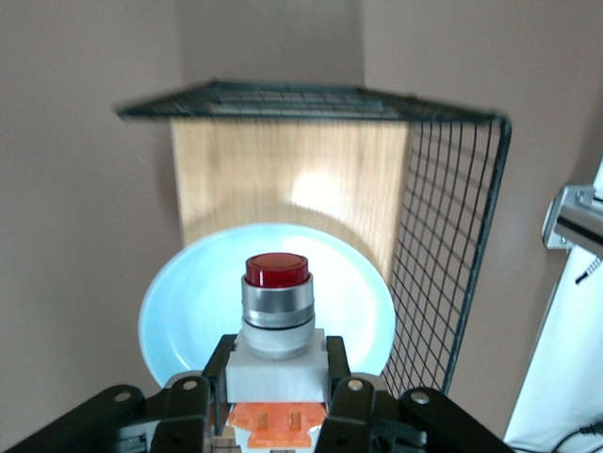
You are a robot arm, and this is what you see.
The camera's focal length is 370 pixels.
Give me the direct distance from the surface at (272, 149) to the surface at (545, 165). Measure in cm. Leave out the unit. 35.9
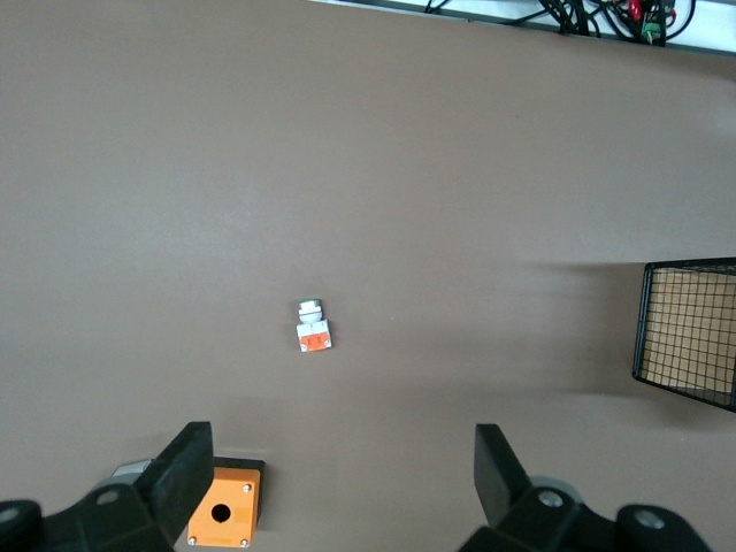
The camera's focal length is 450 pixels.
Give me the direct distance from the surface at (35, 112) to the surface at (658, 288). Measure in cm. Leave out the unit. 82.8
